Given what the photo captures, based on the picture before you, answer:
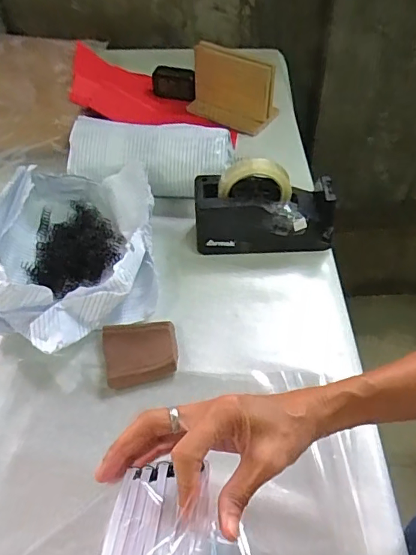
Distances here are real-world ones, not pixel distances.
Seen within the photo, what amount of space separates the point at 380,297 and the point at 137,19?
123.0cm

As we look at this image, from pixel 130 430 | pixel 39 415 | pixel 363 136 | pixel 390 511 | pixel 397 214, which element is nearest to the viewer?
pixel 130 430

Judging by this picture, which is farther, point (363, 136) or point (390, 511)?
point (363, 136)

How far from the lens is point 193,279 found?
695 millimetres

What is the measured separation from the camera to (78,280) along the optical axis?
70.4 centimetres

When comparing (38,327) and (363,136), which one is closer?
(38,327)

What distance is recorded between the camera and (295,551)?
46.1cm

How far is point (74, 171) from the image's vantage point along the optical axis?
0.768 m

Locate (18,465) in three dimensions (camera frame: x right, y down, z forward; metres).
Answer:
(-0.211, 0.210, 0.526)

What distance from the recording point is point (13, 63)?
0.907m

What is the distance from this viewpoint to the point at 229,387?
0.589m

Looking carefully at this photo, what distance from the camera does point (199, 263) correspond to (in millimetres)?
721

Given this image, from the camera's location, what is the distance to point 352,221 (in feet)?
5.405

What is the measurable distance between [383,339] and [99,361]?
1346mm

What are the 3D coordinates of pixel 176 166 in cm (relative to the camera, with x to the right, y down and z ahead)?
(-4.8, -17.0, 76.3)

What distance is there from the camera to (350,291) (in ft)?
5.890

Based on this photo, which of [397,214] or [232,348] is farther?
[397,214]

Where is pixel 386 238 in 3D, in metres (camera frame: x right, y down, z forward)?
(0.633, -0.134, 1.696)

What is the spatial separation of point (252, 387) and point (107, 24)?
0.994 meters

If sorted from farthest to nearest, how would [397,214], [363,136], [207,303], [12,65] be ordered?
[397,214], [363,136], [12,65], [207,303]

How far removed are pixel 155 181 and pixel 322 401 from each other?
51.9 cm

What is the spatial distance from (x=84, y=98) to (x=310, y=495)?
30.30 inches

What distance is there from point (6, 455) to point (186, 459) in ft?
1.093
